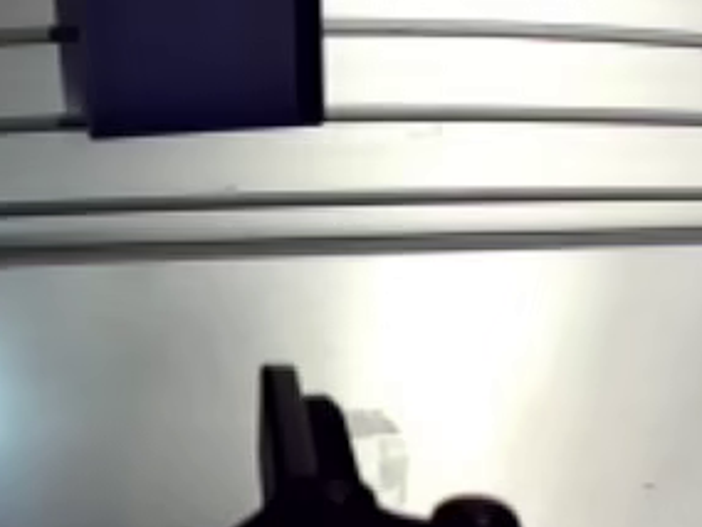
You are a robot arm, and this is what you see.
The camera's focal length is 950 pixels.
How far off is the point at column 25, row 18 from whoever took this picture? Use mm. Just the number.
477
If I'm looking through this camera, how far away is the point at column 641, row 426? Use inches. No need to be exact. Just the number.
25
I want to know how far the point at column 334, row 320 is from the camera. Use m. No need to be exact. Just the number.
0.57
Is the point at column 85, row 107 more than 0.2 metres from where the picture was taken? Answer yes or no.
Yes
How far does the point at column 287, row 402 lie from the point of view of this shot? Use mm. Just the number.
149
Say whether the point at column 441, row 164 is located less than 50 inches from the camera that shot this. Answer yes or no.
Yes
